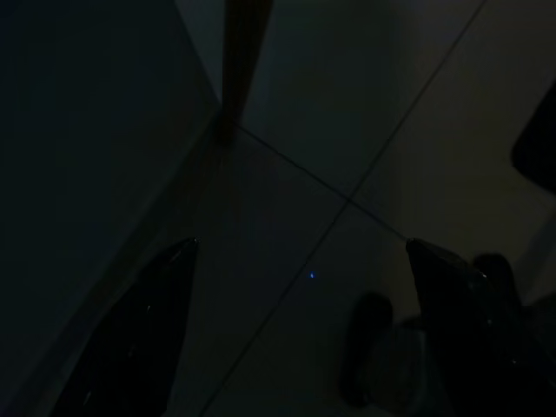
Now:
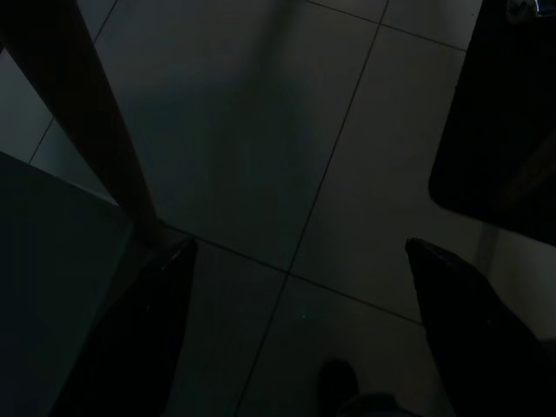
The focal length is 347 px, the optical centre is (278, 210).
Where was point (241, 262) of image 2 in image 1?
[307, 181]
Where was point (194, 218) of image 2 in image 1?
[269, 127]
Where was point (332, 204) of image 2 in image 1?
[409, 145]
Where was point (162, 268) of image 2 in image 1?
on the gripper
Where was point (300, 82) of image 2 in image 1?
[405, 14]
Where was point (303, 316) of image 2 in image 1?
[356, 246]
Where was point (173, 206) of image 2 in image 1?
[250, 111]
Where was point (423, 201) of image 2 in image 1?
[503, 164]
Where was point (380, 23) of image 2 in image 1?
out of view
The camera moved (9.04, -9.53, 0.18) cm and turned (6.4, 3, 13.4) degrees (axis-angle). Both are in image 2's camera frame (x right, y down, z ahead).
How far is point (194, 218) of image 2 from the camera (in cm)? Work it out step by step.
Same point in image 1: (269, 127)
Lens distortion: small
With the camera's turn undone = (269, 127) rotated by (-6.4, -3, -13.4) degrees = (237, 173)
Disparity in y = 173 − 218 = -45 px
Pixels from centre = 173 − 210 = -37 px
Depth = (focal length × move down − pixels from centre × move ahead) ÷ disparity = (347 × (-9.53) − (-37) × 0.18) ÷ (-45) = (-3306.91 − (-6.66)) ÷ (-45) = -3300.25 ÷ (-45) = 73.3 cm
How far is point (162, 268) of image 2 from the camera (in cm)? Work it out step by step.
Same point in image 1: it moves with the camera, so can't triangulate
Estimated depth ≈ 8.8 cm
